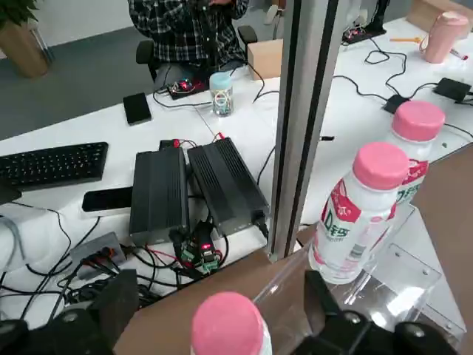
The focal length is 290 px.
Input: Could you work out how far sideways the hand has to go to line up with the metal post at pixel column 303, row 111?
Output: 74 millimetres to the right
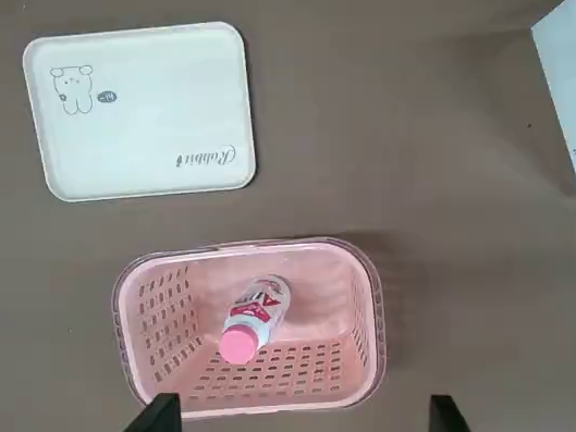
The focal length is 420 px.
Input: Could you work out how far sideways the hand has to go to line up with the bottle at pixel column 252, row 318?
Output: 83 millimetres to the left
